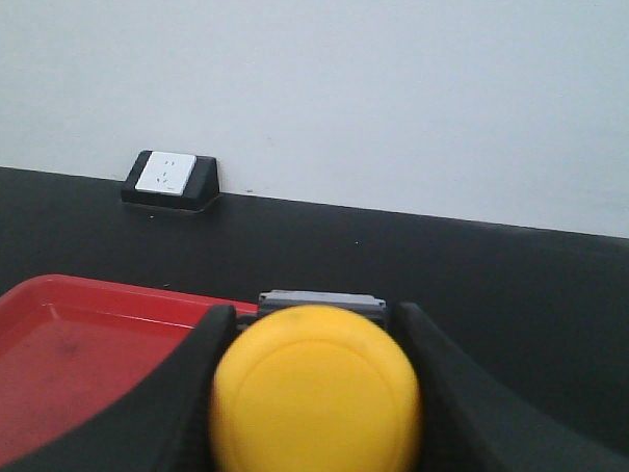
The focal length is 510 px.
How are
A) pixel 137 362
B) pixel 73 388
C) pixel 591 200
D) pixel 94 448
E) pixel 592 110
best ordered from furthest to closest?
pixel 591 200 → pixel 592 110 → pixel 137 362 → pixel 73 388 → pixel 94 448

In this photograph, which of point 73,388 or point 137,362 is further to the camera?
point 137,362

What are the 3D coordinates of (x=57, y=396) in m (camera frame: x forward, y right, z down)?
(0.500, -0.244, 0.152)

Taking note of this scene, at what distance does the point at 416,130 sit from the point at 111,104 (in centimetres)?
54.7

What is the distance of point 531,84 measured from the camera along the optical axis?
742mm

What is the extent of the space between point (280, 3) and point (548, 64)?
0.40m

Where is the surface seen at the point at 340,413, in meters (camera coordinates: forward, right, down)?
(0.089, 0.004, 0.030)

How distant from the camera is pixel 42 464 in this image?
6.2cm

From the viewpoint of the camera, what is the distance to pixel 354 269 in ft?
2.35

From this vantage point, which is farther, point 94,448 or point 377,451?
point 377,451

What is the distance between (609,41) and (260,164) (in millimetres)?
557

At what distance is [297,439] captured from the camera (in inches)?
3.45

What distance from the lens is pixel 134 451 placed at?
2.57 inches

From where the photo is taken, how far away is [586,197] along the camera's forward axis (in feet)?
2.63

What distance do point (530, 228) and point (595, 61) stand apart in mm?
265

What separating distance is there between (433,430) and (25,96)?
3.570ft

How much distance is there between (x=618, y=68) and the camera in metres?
0.70

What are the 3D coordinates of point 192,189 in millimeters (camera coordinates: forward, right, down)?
(880, -208, -79)

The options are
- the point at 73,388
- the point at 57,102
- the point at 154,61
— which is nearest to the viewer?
the point at 73,388

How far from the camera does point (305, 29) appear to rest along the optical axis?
781mm

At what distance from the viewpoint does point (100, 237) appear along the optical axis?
0.80 meters

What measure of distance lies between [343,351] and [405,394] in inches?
0.52

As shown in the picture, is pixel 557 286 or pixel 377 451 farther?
pixel 557 286
